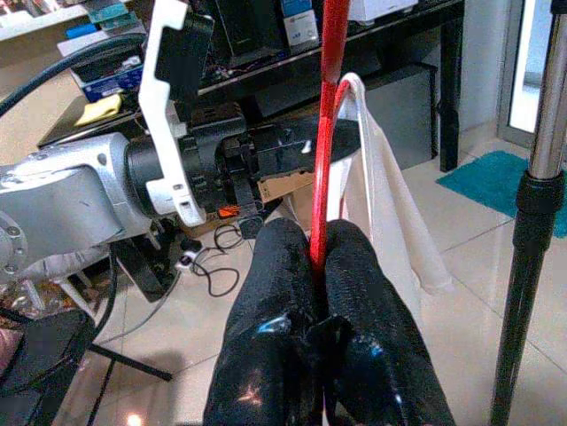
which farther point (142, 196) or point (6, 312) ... point (6, 312)
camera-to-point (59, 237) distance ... 19.3 centimetres
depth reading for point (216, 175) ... 18.8 centimetres
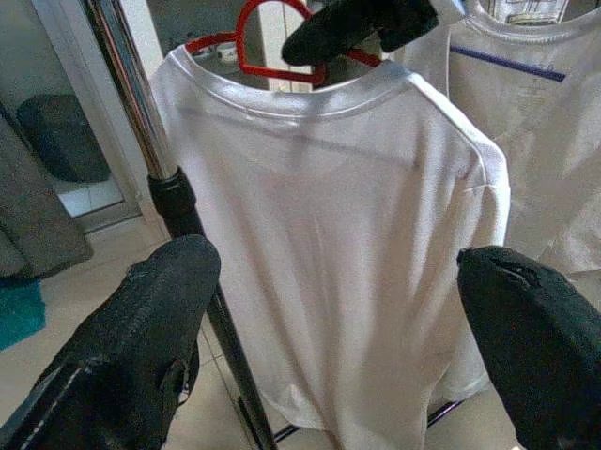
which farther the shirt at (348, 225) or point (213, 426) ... point (213, 426)
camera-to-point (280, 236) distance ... 43.2 centimetres
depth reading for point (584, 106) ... 41.8 centimetres
